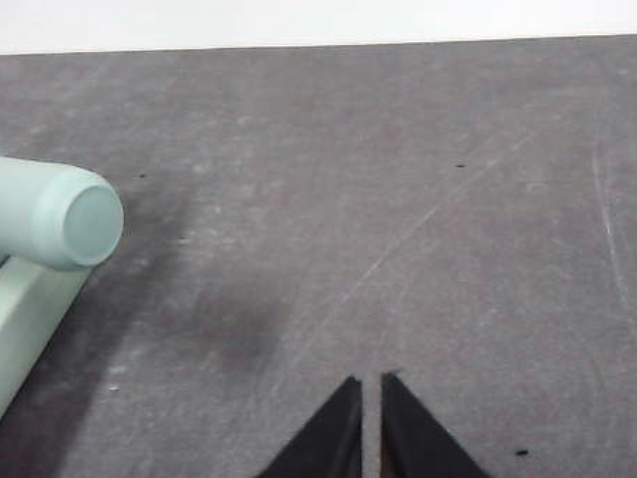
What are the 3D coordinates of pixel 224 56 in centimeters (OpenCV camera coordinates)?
(-9.7, -18.8, 66.9)

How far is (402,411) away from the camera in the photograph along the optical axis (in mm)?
103

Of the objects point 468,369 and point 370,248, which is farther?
point 370,248

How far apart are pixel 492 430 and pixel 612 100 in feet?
1.232

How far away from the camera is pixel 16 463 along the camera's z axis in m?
0.259

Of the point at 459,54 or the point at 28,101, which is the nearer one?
the point at 28,101

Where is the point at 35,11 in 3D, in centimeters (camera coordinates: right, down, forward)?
(-29.4, -23.7, 69.4)

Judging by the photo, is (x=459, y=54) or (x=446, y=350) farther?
(x=459, y=54)

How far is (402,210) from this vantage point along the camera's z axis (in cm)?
39.7

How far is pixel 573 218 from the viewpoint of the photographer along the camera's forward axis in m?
0.377

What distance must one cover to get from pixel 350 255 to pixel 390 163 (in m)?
0.115

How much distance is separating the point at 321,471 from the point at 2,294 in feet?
0.704

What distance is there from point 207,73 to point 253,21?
0.307 feet

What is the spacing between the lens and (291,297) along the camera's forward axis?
0.334m

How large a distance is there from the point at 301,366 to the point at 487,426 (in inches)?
3.43

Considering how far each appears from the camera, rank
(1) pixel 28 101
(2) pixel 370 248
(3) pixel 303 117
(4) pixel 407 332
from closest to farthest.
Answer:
(4) pixel 407 332 → (2) pixel 370 248 → (3) pixel 303 117 → (1) pixel 28 101

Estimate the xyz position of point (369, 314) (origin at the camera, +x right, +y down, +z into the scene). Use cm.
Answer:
(2.6, 3.8, 31.9)

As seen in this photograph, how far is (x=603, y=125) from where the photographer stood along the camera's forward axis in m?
0.480

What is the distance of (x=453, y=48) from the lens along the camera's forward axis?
658 millimetres

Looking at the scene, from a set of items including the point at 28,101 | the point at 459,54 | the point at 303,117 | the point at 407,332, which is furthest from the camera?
the point at 459,54

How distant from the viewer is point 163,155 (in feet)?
1.582

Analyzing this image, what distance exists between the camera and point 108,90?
60.5 cm

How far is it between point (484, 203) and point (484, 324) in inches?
4.51
